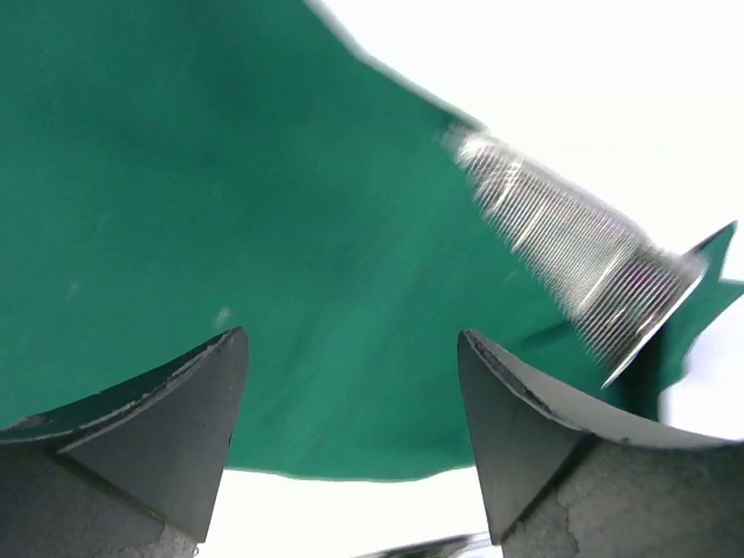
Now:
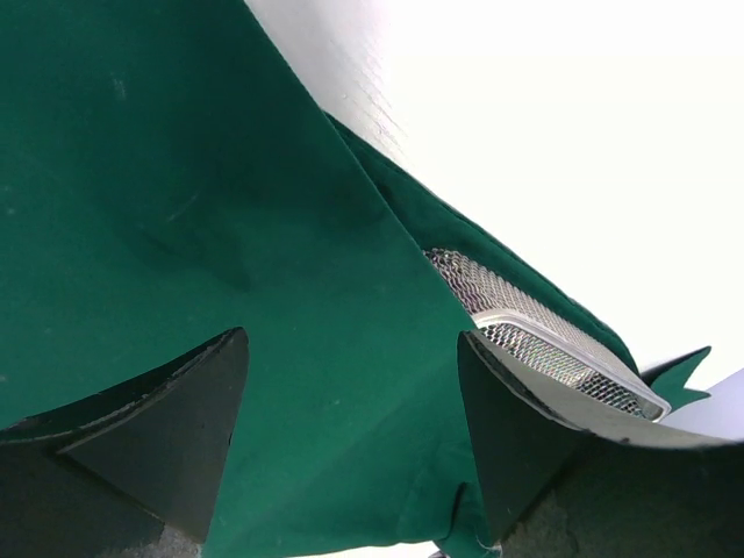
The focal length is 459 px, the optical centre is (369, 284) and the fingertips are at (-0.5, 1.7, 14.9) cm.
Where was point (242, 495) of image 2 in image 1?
[308, 383]
